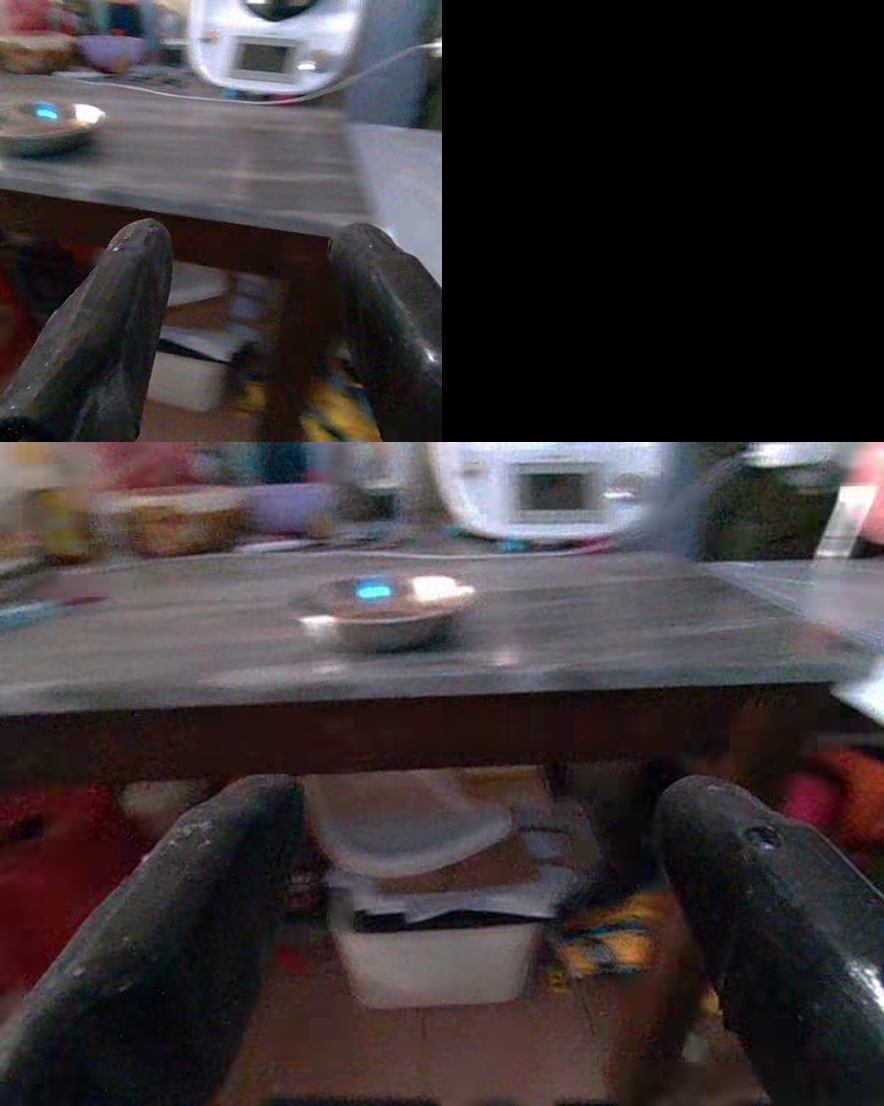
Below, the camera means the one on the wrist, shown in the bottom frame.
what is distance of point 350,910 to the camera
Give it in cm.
The estimated depth of point 350,910 from the camera is 81.2 centimeters.
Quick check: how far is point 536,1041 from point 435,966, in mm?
From point 536,1041 to point 435,966 it is 200 millimeters.
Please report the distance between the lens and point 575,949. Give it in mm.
The range from the camera to point 575,949 is 917 millimeters.
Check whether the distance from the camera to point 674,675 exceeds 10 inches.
Yes
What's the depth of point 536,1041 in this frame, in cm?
In camera coordinates, point 536,1041 has a depth of 87.3 centimeters.
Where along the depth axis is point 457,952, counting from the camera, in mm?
Looking through the camera, point 457,952 is about 835 millimeters away.
